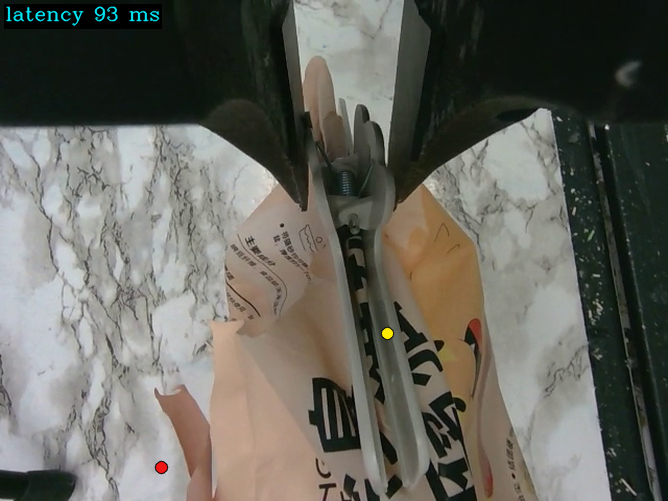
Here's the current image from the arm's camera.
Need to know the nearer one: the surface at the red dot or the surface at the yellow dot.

surface at the yellow dot

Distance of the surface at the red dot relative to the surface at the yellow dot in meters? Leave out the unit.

0.208

